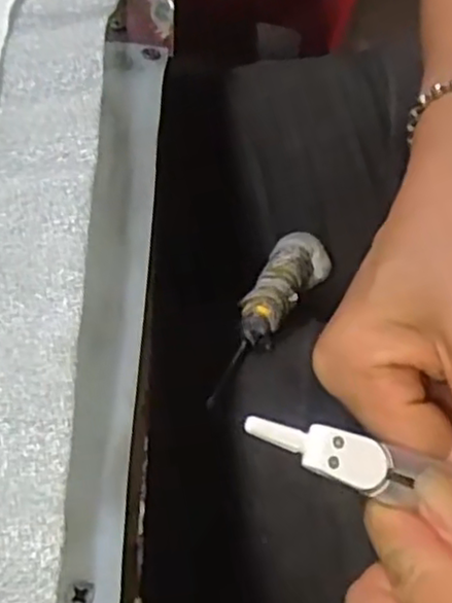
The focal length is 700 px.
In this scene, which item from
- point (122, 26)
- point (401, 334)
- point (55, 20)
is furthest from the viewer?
point (122, 26)

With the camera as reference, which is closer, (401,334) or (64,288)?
(64,288)

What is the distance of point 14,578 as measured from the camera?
0.526 feet

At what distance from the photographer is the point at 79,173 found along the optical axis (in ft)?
0.660

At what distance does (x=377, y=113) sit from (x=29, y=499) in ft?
0.957

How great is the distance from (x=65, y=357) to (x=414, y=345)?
10.7cm

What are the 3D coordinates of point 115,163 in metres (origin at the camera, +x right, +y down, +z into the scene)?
(-0.038, -0.048, 0.237)

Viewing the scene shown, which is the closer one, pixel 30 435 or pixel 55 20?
pixel 30 435

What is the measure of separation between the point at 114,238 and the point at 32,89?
0.059 metres

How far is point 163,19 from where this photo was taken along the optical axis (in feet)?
0.932

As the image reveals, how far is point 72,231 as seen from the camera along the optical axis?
19.2cm

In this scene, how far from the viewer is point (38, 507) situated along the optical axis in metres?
0.165

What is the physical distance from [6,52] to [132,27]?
0.209 ft

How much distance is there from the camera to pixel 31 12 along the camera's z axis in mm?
258

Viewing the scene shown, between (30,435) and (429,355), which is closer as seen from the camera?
(30,435)

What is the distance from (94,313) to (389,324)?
91 mm

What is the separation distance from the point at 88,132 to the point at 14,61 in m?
0.049

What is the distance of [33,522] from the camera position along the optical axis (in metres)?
0.164

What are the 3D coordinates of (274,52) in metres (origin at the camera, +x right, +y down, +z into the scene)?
(0.082, -0.423, 1.169)

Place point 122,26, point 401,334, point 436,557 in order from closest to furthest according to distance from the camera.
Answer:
point 436,557 → point 401,334 → point 122,26

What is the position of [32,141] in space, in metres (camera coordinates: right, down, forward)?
(-0.061, -0.050, 0.213)

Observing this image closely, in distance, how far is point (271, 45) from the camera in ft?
3.764

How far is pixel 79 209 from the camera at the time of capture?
0.195m
